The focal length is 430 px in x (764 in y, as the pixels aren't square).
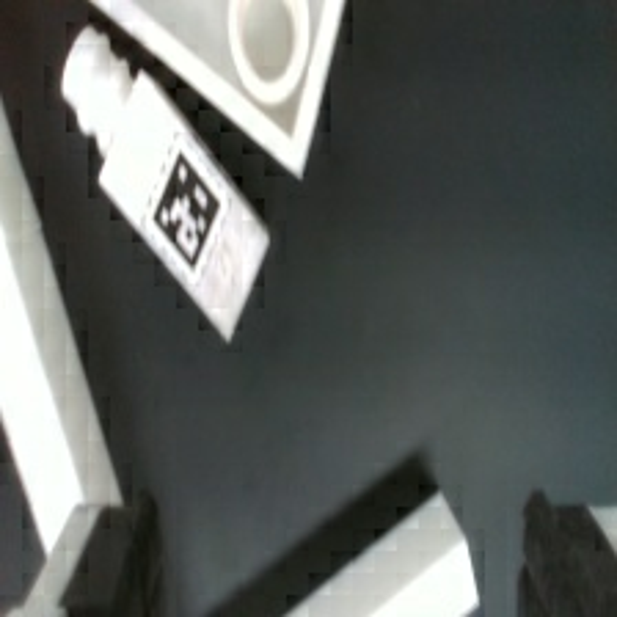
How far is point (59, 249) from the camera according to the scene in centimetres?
20.2

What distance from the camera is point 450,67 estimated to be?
21.5cm

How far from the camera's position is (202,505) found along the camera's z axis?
0.730ft

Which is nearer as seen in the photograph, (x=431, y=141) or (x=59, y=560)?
(x=59, y=560)

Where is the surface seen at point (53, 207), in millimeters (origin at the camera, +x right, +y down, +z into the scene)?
(-119, -25, 200)

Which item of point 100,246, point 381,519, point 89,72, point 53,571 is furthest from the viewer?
point 381,519

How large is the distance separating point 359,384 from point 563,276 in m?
0.114

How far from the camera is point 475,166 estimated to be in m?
0.222

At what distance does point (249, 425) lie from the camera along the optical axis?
221 mm

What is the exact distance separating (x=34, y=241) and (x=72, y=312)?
2.4 centimetres

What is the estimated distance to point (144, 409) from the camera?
214 millimetres

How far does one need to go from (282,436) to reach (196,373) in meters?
0.047

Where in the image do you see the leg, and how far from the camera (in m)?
[177,205], 0.178 m

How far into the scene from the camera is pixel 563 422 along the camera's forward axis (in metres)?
0.243

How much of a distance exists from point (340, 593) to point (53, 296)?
159mm

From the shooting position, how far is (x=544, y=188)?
8.95 inches

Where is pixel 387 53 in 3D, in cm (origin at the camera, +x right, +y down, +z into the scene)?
(3.6, -6.8, 21.1)
